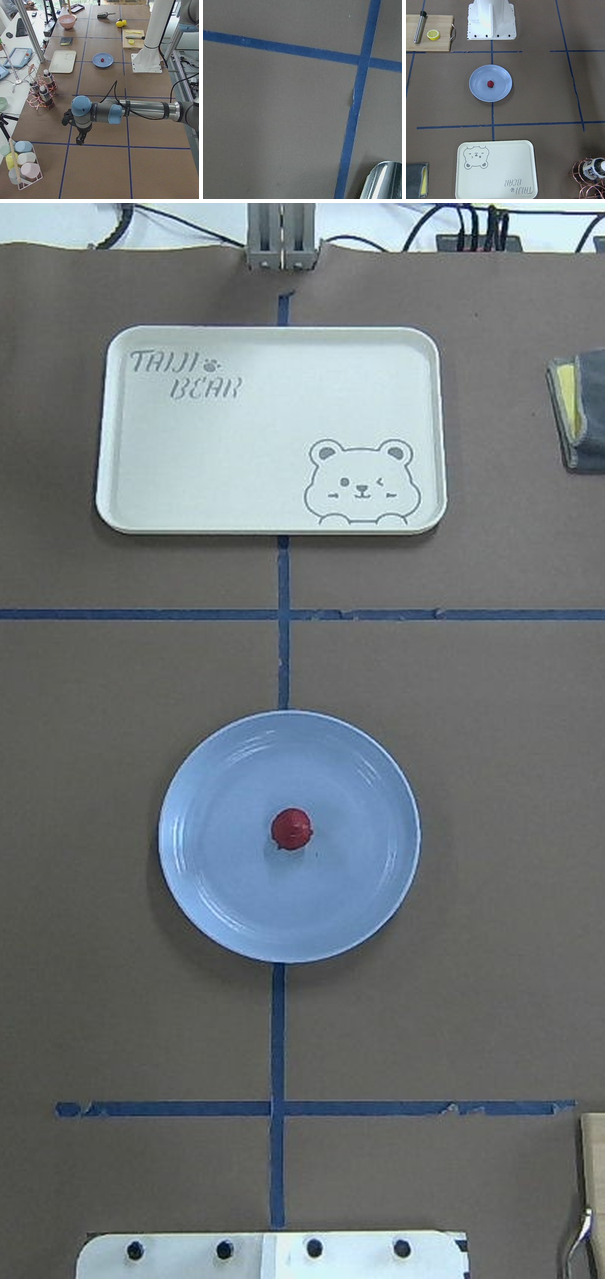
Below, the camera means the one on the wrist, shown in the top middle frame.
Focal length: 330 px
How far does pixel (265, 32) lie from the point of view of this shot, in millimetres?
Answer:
about 330 mm
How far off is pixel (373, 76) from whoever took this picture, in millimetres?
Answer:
about 337 mm
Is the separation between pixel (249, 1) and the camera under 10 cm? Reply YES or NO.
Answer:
NO
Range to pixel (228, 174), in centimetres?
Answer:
about 33.8 cm
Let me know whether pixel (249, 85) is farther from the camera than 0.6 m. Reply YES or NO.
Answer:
NO
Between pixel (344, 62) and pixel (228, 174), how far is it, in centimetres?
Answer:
about 16.6 cm
